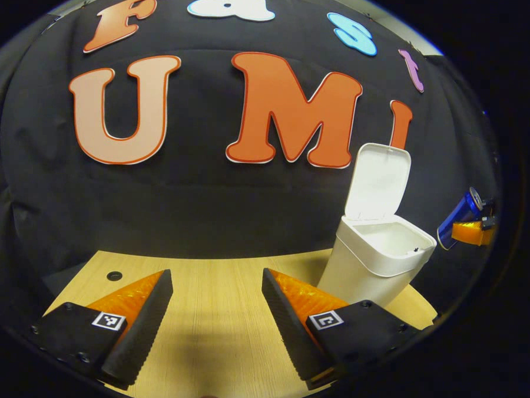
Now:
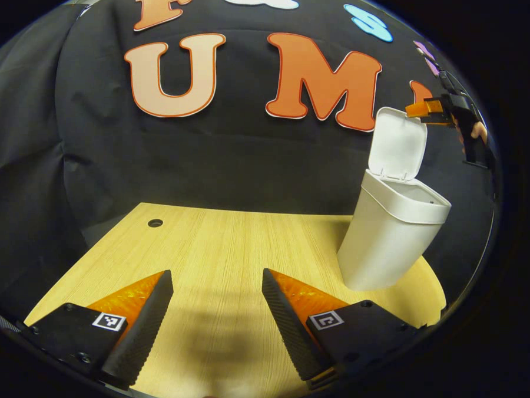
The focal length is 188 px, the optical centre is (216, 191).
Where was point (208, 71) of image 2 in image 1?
[158, 105]
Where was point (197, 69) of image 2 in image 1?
[145, 103]
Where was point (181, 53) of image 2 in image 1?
[129, 82]
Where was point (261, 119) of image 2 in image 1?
[221, 165]
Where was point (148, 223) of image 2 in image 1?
[107, 276]
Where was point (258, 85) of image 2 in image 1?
[218, 121]
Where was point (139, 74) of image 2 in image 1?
[82, 109]
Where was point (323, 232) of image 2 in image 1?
[296, 272]
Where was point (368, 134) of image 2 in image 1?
[344, 172]
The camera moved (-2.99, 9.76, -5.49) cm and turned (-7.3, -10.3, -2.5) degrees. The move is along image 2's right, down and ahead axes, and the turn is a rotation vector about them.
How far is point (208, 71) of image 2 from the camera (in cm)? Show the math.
In image 1: (158, 105)
Lens distortion: too large to triangulate
Estimated depth: about 40.3 cm
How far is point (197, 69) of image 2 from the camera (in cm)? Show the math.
In image 1: (145, 103)
Lens distortion: too large to triangulate
Estimated depth: about 40.2 cm
